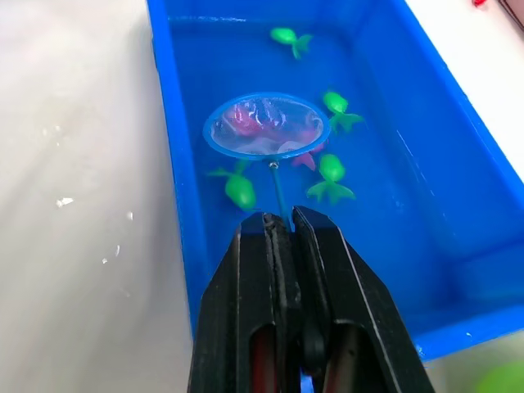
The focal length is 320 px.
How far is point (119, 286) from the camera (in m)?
0.20
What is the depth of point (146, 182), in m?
0.23
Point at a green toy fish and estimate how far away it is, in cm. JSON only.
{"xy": [284, 36], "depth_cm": 28.3}
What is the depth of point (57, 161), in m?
0.22
